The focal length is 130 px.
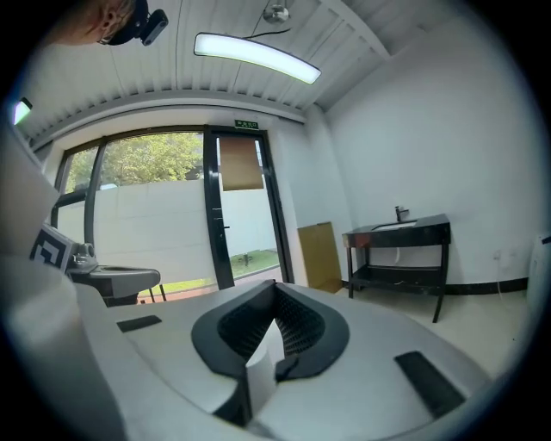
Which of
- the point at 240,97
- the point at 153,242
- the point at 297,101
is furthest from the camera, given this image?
the point at 297,101

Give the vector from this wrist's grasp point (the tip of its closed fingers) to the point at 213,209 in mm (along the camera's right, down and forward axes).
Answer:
(-726, -141, 1406)

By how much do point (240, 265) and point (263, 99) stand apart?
2.391 metres

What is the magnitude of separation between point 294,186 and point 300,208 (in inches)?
11.70

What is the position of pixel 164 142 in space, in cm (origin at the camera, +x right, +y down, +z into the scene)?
(-150.0, -103.4, 135.0)

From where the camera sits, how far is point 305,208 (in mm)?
1695

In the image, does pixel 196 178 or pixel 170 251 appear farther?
pixel 196 178

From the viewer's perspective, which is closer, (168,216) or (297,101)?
(168,216)

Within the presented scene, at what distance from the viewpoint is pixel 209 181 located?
5.027 ft

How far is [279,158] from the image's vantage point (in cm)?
176.8

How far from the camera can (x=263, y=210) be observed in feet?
5.982

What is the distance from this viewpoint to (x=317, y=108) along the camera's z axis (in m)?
1.729

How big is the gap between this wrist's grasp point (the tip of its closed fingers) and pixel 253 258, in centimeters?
165.1

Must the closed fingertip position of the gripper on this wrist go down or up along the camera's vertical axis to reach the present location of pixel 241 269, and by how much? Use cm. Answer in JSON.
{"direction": "down", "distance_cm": 61.4}

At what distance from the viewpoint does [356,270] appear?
149.4 cm

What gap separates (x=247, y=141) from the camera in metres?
1.863

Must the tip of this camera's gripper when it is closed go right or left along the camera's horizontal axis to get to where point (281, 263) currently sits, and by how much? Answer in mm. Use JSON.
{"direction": "right", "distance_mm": 136}

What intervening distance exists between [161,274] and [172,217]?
0.689 meters

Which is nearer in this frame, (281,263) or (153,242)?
(153,242)

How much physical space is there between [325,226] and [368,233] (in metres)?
0.705

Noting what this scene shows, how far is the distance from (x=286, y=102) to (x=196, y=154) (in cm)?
160.6

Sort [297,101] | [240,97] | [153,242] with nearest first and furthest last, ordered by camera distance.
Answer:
[153,242], [240,97], [297,101]

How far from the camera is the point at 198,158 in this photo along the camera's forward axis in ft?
5.066

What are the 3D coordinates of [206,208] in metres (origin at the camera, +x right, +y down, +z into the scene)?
(-0.813, -0.109, 1.485)

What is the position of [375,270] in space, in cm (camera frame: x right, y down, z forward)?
(123.3, 63.7, 126.1)

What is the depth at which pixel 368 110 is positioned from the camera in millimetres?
1160

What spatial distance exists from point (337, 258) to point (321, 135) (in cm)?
187.1
